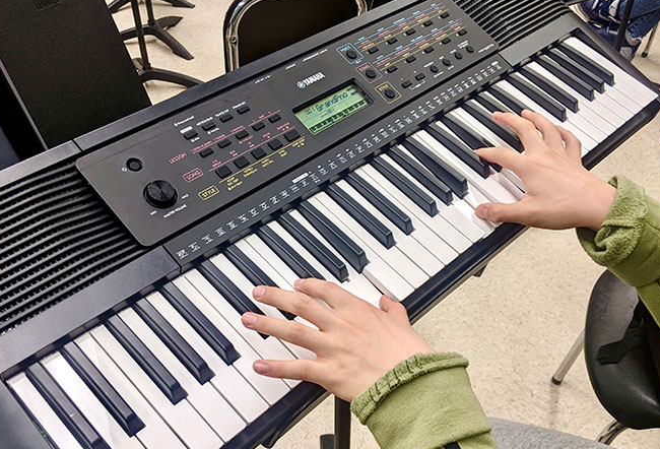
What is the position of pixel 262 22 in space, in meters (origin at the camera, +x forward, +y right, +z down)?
(1.09, -0.12, -0.36)

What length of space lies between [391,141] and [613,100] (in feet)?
1.42

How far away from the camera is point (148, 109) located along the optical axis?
0.76m

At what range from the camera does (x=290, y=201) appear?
75cm

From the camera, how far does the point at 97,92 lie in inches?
34.2

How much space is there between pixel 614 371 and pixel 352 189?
0.55m

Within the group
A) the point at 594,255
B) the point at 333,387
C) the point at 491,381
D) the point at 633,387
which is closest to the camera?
the point at 333,387

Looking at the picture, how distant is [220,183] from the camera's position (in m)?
0.73

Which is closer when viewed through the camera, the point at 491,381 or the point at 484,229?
the point at 484,229

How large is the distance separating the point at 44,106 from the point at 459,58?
0.61 meters

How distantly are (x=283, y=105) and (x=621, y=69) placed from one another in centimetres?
64

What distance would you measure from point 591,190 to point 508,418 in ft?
2.58

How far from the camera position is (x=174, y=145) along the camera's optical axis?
2.42ft

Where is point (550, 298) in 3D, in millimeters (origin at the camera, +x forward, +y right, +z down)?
(1720, 629, 210)

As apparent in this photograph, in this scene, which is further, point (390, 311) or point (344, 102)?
point (344, 102)

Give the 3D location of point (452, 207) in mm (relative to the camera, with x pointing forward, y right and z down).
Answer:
(812, 163, -22)

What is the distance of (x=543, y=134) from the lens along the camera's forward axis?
35.5 inches

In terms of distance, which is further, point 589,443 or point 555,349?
point 555,349

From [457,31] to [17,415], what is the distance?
81 cm

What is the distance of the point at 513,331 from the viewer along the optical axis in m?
1.63

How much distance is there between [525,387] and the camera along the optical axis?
1500 millimetres

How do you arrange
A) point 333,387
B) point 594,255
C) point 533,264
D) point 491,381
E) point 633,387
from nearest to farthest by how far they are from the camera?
point 333,387, point 594,255, point 633,387, point 491,381, point 533,264

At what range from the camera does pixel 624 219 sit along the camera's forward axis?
0.78 metres
